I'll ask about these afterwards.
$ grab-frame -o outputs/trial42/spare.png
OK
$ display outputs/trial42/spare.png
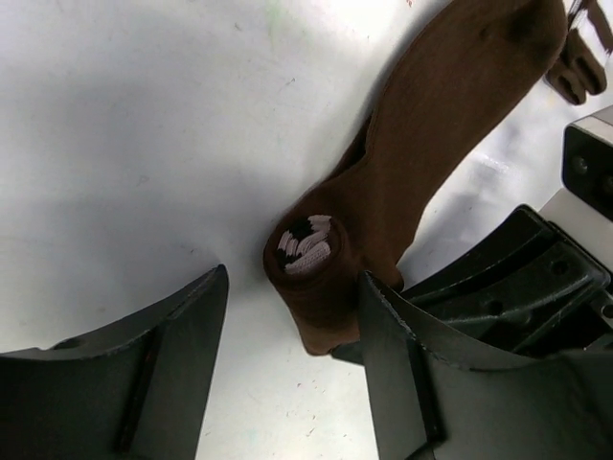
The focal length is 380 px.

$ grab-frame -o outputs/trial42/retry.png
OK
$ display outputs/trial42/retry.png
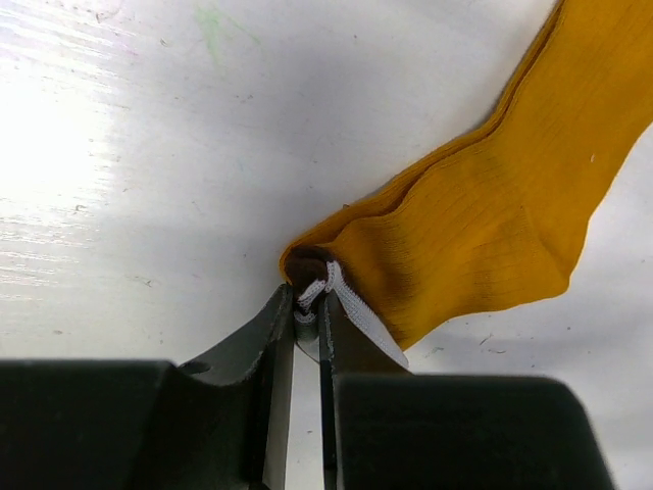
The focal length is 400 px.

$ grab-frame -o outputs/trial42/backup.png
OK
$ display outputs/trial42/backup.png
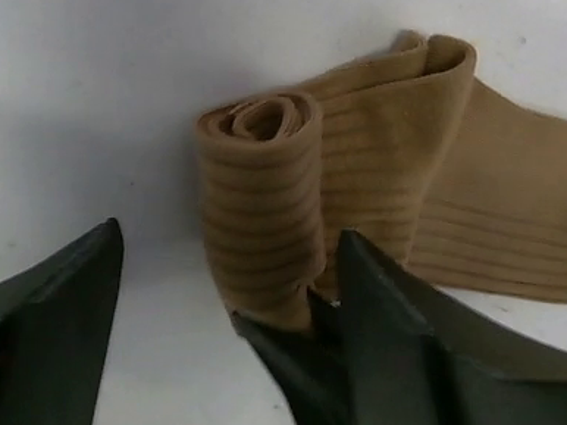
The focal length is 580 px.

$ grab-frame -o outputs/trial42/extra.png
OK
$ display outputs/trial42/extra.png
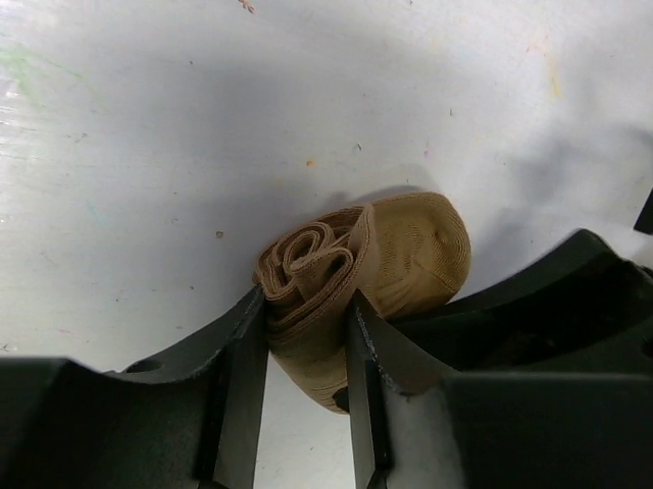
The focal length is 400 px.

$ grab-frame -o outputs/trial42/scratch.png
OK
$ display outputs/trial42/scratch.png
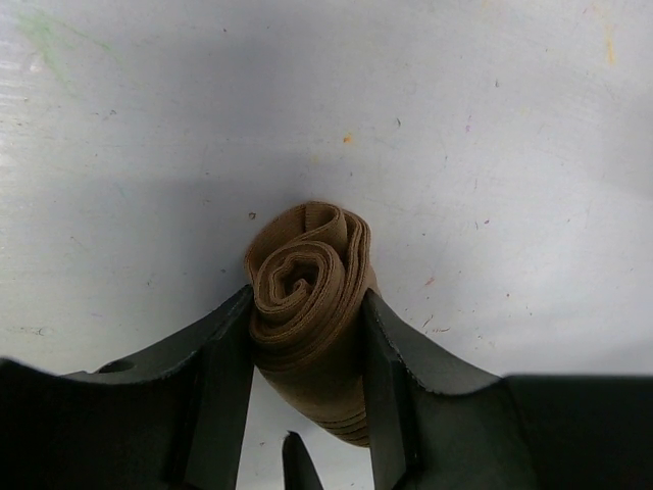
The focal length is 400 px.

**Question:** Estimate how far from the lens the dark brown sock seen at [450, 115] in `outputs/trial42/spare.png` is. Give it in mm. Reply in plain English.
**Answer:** The distance from the camera to the dark brown sock seen at [450, 115] in `outputs/trial42/spare.png` is 188 mm.

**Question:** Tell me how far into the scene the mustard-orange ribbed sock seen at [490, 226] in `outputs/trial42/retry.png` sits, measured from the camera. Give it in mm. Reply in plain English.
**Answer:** The depth at the mustard-orange ribbed sock seen at [490, 226] in `outputs/trial42/retry.png` is 168 mm.

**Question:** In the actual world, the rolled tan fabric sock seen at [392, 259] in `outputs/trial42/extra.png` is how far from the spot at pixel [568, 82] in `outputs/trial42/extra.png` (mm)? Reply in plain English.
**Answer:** The direct distance between the rolled tan fabric sock seen at [392, 259] in `outputs/trial42/extra.png` and the spot at pixel [568, 82] in `outputs/trial42/extra.png` works out to 136 mm.

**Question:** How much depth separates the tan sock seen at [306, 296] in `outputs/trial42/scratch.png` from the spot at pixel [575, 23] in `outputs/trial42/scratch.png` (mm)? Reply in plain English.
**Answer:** With the tan sock seen at [306, 296] in `outputs/trial42/scratch.png` set to zero depth, the spot at pixel [575, 23] in `outputs/trial42/scratch.png` sits at 36 mm.

